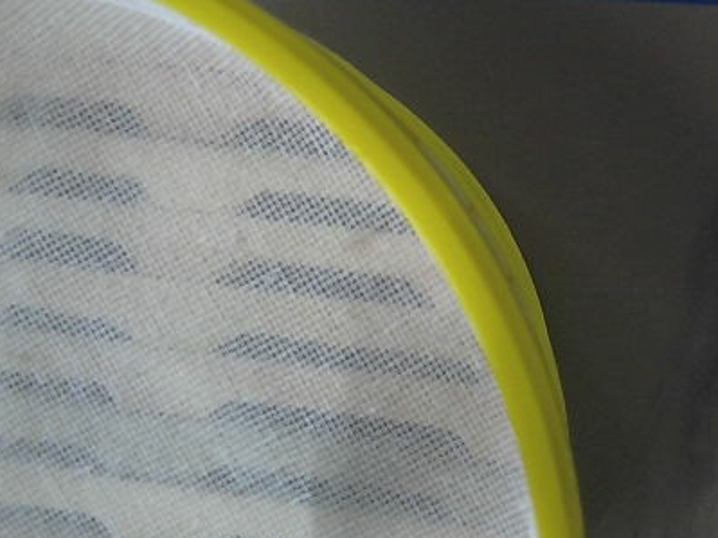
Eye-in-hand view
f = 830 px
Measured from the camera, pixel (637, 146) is 0.23 metres away.
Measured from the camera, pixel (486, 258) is 0.14 metres away.
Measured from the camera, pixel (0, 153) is 0.18 metres away.
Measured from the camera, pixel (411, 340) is 0.17 metres away.
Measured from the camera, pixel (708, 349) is 0.23 metres away.
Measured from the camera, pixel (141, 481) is 0.19 metres away.
